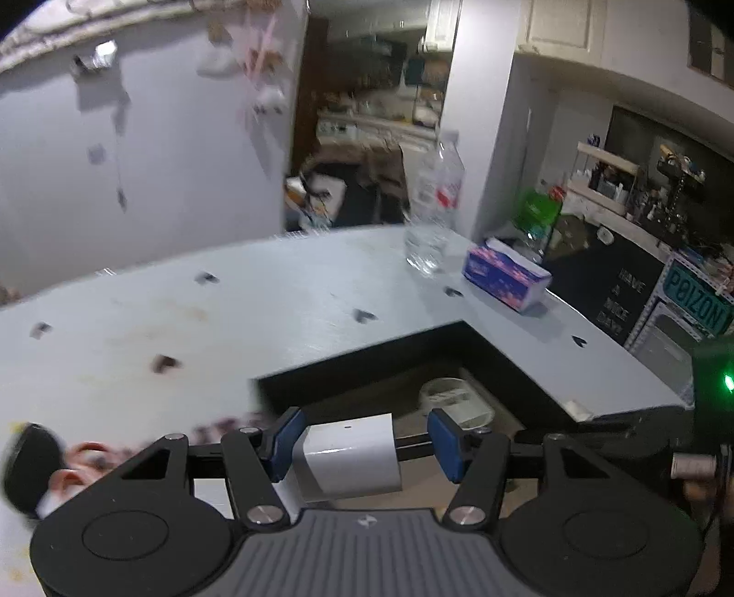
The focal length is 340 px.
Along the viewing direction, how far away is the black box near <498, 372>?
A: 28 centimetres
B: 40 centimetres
A
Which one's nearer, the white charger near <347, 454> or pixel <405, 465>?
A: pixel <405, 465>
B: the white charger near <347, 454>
B
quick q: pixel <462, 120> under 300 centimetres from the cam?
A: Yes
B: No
A
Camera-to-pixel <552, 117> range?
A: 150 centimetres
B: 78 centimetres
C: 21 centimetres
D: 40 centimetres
A
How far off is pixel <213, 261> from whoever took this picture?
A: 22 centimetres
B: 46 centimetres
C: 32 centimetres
B
